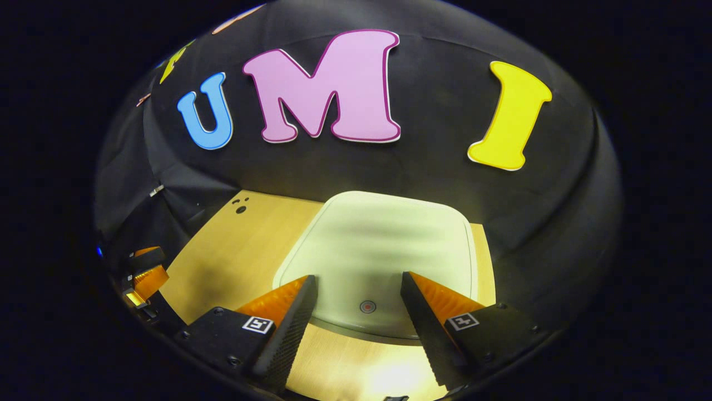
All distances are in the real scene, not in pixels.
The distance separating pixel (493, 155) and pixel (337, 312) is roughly 17.4 inches.
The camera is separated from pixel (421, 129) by 12.4 inches.
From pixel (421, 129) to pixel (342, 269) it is 12.7 inches.
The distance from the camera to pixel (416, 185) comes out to 17.8 inches.
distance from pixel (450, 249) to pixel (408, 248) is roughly 2.1 inches
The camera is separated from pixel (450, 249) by 7.4 inches.
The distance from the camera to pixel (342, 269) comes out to 7.1 inches.
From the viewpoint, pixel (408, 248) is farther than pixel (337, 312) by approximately 2.2 inches.
